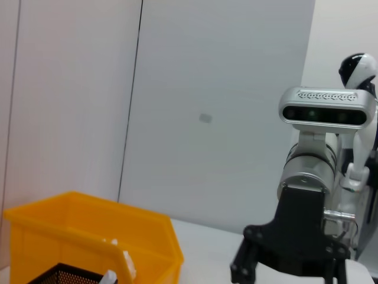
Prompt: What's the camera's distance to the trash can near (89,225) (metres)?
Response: 0.590 metres

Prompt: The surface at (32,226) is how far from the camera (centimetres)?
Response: 46.9 centimetres

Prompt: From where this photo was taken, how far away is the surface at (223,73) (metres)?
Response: 0.856 metres

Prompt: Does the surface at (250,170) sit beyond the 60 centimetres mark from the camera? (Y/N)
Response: Y

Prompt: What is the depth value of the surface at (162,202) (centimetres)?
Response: 91.7 centimetres

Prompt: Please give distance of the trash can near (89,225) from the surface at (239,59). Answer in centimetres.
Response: 50.4 centimetres

